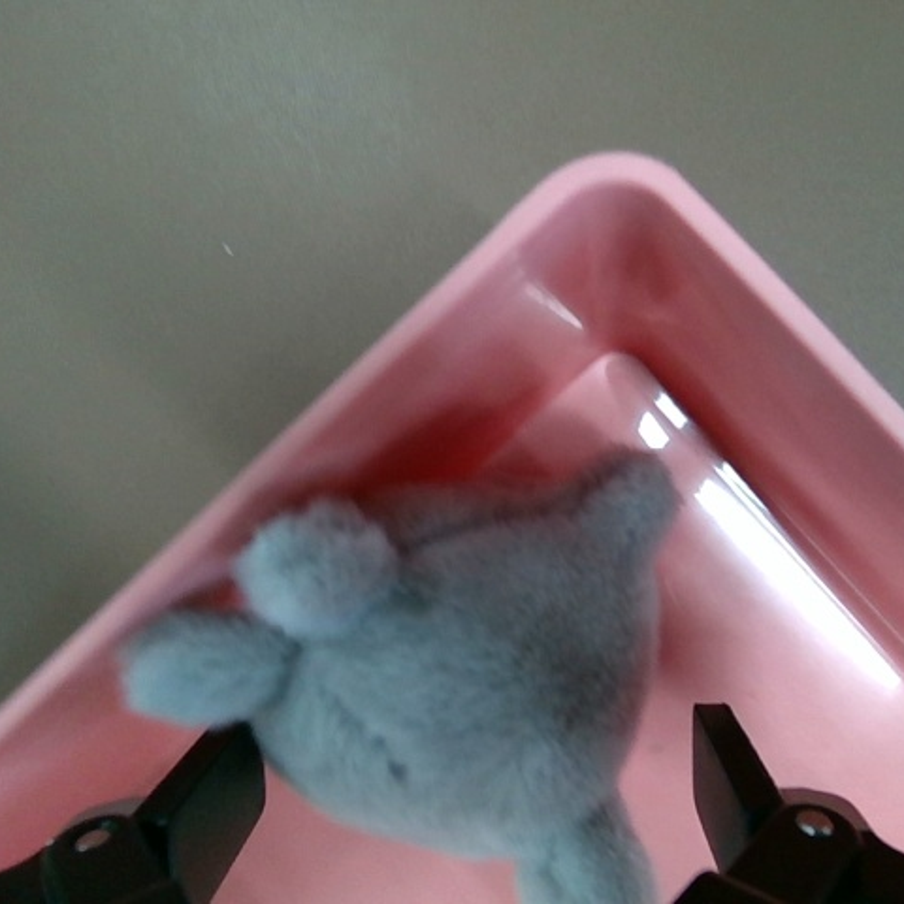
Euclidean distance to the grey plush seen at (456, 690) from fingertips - 4 cm
